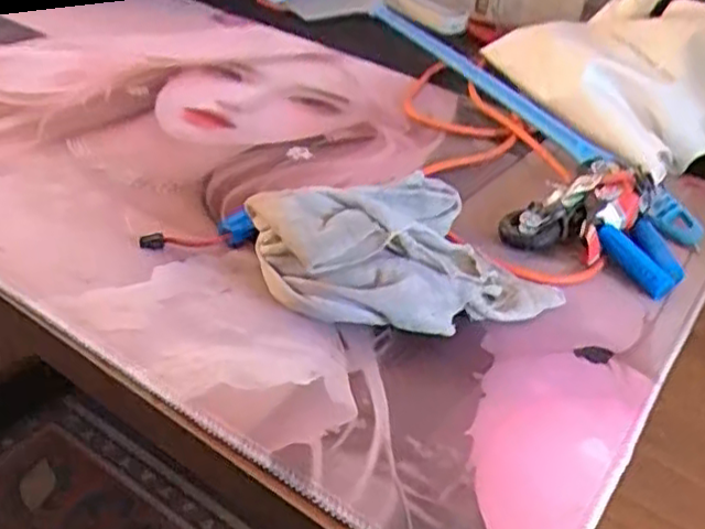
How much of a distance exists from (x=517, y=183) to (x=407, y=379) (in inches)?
9.14

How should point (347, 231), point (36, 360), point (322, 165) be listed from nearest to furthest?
point (347, 231) → point (322, 165) → point (36, 360)

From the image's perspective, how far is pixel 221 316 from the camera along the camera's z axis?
361mm

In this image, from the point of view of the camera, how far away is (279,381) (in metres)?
0.328

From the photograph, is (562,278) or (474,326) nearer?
(474,326)

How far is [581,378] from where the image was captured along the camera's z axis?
0.350 metres

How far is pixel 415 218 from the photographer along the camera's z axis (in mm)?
401

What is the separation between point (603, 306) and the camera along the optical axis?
1.289ft

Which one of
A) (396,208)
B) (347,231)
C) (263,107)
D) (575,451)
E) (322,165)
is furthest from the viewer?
(263,107)

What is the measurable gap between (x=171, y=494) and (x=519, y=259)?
0.933 meters

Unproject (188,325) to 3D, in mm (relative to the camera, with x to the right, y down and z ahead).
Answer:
(-78, 29, 350)

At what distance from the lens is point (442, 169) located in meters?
0.506

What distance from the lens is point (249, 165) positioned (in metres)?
0.482

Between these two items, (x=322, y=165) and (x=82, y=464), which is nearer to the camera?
(x=322, y=165)

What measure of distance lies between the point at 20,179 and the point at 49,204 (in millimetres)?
36

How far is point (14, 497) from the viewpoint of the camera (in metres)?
1.179

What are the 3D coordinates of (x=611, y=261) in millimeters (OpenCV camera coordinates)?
(149, -2, 420)

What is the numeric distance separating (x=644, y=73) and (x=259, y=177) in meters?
0.297

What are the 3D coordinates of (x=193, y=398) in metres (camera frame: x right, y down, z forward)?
(-0.067, 0.057, 0.310)

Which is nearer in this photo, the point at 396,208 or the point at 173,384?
the point at 173,384

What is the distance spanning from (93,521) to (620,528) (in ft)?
3.428

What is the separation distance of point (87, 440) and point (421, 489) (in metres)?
1.077

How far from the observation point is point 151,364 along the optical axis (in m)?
0.328
